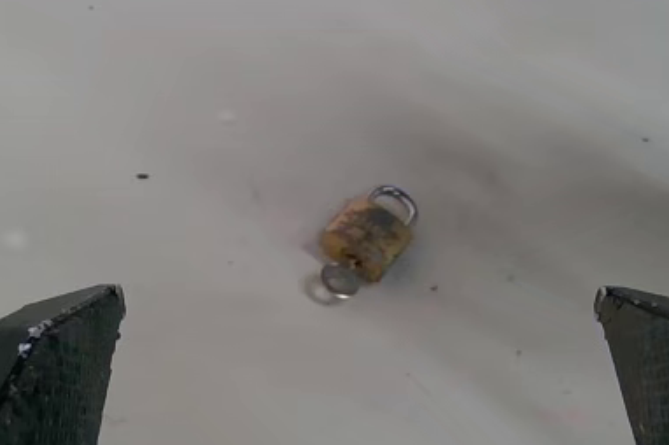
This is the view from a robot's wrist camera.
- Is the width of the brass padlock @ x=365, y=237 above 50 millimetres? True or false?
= false
